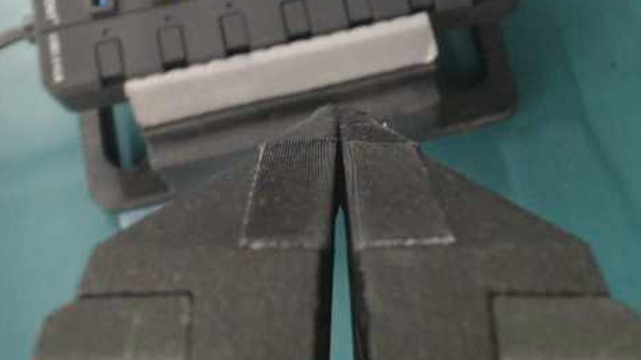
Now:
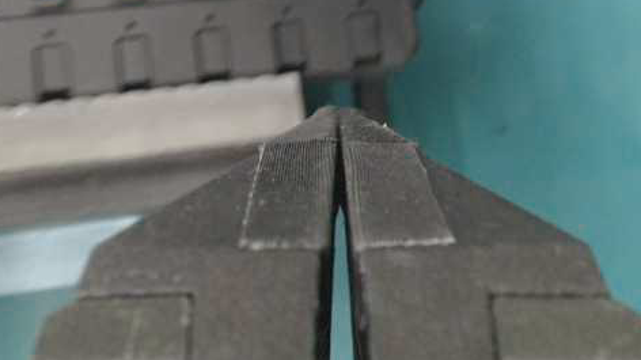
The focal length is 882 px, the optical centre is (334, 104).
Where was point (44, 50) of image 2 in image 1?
[225, 18]
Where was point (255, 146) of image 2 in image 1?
[400, 72]
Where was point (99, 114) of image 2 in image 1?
[273, 61]
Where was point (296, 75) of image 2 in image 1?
[425, 14]
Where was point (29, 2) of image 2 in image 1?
out of view
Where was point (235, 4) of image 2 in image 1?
out of view
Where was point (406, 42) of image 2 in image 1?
out of view
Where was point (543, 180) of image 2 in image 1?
out of view
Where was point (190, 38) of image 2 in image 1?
out of view
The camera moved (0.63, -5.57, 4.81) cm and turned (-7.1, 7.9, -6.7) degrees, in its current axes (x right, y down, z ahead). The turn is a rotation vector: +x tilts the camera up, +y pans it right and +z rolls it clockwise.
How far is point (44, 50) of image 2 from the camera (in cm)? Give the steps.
Match in image 1: (225, 18)
Lens distortion: small
Without the rotation = (225, 18) rotated by (7.1, -7.9, 6.7) degrees = (113, -118)
Disparity in y = -118 - 50 = -168 px
Pixels from centre = -118 - 104 = -222 px
Depth = (focal length · move down - pixels from centre · move ahead) / disparity = (882 · (-5.57) - (-222) · 4.81) / (-168) = (-4912.74 - (-1067.82)) / (-168) = -3844.92 / (-168) = 22.9 cm
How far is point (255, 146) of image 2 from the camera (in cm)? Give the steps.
Match in image 1: (400, 72)
Lens distortion: small
Without the rotation = (400, 72) rotated by (7.1, -7.9, 6.7) degrees = (288, -37)
Disparity in y = -37 - 146 = -183 px
Pixels from centre = -37 - 104 = -141 px
Depth = (focal length · move down - pixels from centre · move ahead) / disparity = (882 · (-5.57) - (-141) · 4.81) / (-183) = (-4912.74 - (-678.21)) / (-183) = -4234.53 / (-183) = 23.1 cm
